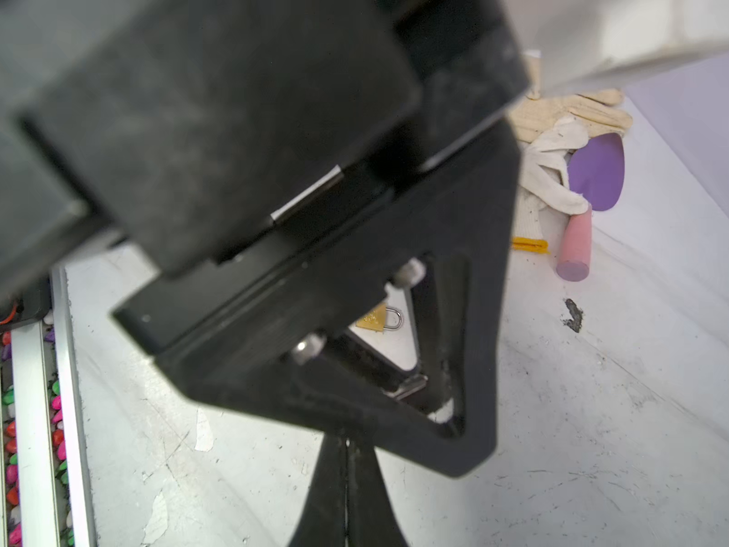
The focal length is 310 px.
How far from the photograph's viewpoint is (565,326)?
0.321 m

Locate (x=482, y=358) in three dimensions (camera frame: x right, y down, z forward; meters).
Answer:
(0.026, 0.017, 0.070)

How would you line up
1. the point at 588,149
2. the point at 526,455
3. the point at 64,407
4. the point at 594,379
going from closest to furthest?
1. the point at 64,407
2. the point at 526,455
3. the point at 594,379
4. the point at 588,149

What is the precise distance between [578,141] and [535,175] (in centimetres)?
8.4

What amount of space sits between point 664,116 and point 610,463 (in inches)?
17.52

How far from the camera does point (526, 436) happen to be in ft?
0.916

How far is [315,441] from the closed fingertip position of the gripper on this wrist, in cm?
17.2

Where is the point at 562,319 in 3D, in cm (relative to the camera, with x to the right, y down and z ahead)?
(19.6, 4.3, 32.3)

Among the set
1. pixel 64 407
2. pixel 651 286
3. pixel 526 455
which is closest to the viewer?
pixel 64 407

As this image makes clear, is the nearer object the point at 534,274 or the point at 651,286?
the point at 534,274

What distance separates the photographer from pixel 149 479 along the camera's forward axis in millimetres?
216

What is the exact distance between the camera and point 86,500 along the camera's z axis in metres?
0.207

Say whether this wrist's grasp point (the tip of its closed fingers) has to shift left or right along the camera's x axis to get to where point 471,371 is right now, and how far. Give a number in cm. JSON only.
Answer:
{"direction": "right", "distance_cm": 3.2}

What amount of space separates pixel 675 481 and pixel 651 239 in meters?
0.231

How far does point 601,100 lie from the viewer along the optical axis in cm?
42.8

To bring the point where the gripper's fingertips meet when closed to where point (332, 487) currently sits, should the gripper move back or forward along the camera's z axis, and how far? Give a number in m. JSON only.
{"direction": "back", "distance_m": 0.026}

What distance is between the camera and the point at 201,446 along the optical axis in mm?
229

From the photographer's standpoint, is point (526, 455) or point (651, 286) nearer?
point (526, 455)

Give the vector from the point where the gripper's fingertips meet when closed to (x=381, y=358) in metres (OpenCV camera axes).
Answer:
(0.013, -0.022, 0.005)

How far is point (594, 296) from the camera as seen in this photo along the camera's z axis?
0.339 metres

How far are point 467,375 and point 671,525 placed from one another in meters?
0.357

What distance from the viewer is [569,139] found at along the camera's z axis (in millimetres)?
376

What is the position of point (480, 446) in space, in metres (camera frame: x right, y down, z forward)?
(0.030, 0.042, 0.084)

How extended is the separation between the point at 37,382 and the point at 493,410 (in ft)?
1.060

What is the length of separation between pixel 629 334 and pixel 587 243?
9.9cm

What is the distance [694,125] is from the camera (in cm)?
42.9

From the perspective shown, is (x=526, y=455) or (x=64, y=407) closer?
(x=64, y=407)
